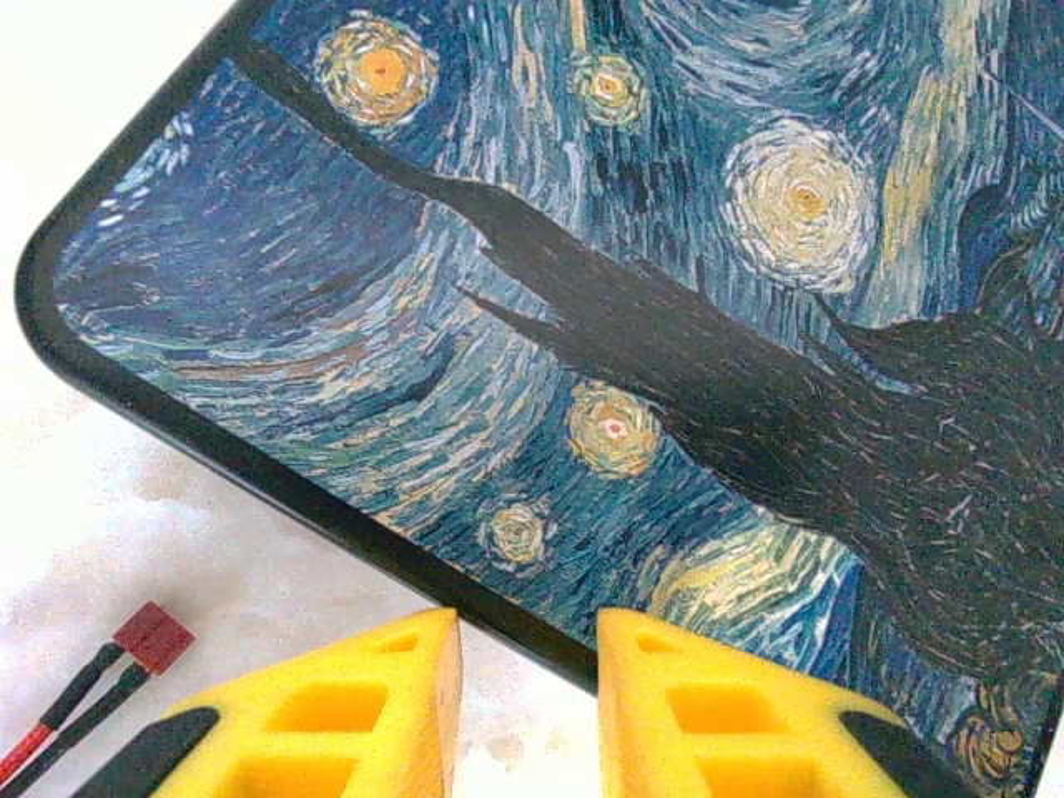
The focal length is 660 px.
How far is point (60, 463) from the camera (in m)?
0.154
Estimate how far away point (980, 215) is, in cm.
12.2
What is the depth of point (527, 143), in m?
0.100
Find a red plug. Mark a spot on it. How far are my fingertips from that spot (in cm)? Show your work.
Where the fingertips would meet: at (526, 643), depth ≈ 9.4 cm
Red plug: at (150, 635), depth ≈ 14.7 cm
Forward = object depth − fingertip depth = 14.7 − 9.4 = 5.3 cm
Right of the fingertips ≈ -8.5 cm
Down from the fingertips ≈ 1.8 cm
Straight-line distance = √(forward² + right² + down²) = √(5.3² + (-8.5)² + 1.8²) = 10.2 cm
